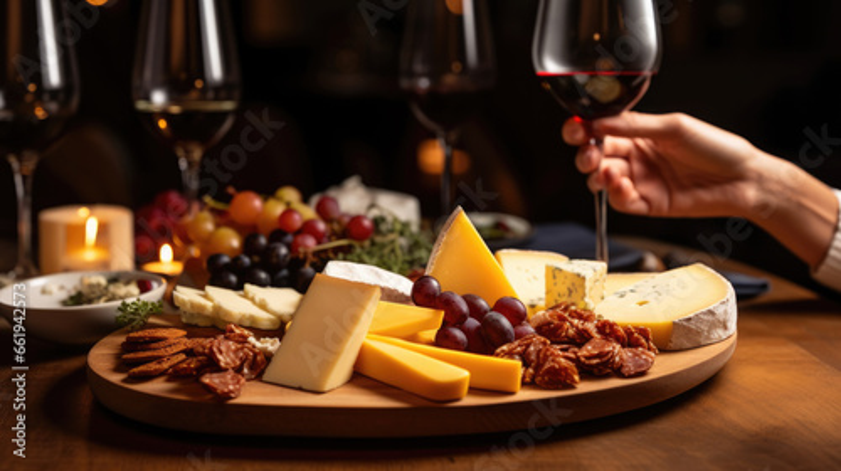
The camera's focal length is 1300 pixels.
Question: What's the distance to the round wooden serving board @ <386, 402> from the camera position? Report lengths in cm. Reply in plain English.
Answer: Depth: 78.0 centimetres.

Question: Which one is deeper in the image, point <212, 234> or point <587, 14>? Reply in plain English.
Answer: Point <212, 234> is the more distant one.

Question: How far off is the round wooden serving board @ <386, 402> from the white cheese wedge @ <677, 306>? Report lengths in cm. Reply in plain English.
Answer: 24.4 centimetres

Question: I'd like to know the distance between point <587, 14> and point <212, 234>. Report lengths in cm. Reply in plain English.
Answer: I get 38.0 centimetres.

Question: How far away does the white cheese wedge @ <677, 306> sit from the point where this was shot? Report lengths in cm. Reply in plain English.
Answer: Roughly 90.9 centimetres.

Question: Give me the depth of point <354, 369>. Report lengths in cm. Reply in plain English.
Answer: It's 83.2 centimetres away.

